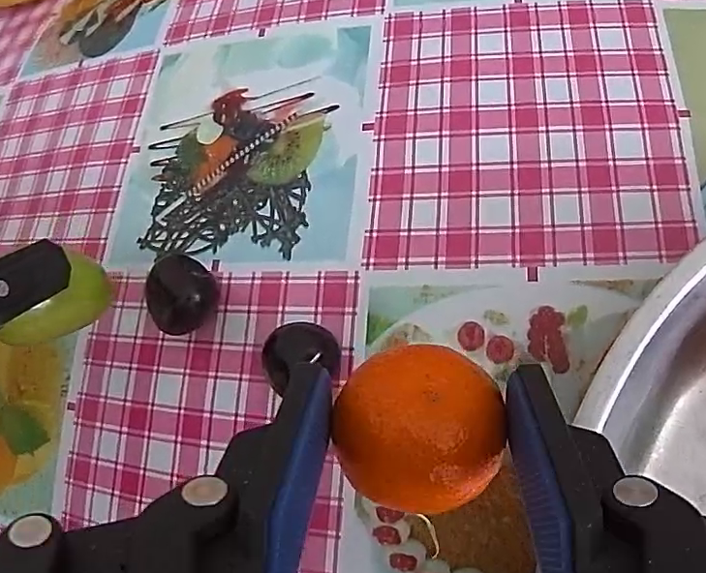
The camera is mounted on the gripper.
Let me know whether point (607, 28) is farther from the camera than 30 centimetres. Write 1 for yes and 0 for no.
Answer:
0
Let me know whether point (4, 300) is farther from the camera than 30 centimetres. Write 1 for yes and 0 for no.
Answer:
0
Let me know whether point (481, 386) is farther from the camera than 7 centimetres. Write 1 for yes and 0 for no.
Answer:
1
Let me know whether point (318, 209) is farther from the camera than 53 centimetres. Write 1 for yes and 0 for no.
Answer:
0
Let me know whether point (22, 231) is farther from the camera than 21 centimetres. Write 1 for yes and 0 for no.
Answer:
1
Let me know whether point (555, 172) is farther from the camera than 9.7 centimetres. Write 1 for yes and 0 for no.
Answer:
1
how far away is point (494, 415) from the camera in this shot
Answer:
12 centimetres
